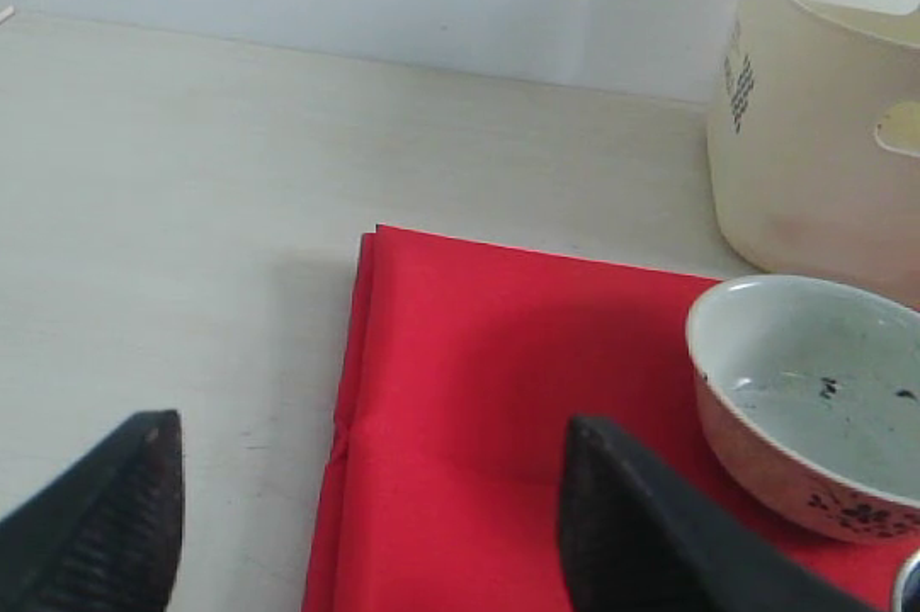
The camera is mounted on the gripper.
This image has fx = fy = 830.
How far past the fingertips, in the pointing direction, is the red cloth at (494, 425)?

19.6 centimetres in the pointing direction.

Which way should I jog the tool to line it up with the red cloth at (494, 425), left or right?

Right.

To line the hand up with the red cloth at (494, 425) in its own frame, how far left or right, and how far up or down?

It's 4.8 centimetres to the right and 11.7 centimetres down in the gripper's frame.

